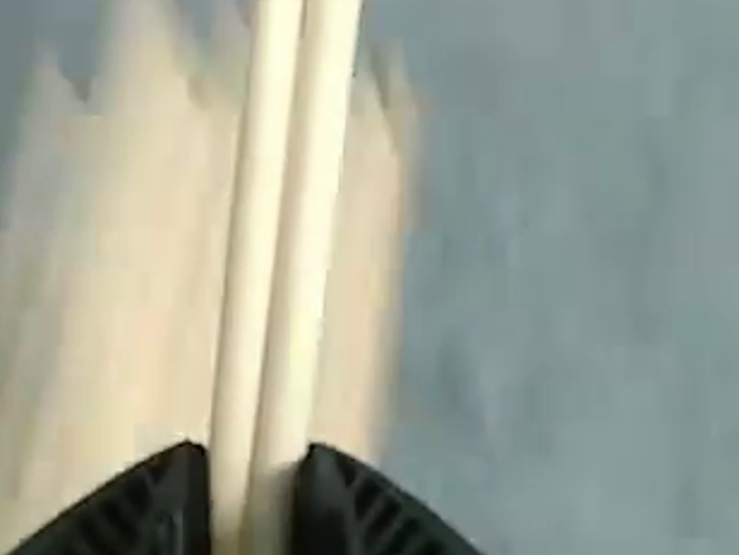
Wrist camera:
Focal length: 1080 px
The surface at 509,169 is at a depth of 28.0 cm.
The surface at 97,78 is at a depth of 27.6 cm.
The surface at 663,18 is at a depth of 30.3 cm.
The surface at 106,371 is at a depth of 24.6 cm.
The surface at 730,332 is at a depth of 27.0 cm.
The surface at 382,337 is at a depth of 25.8 cm.
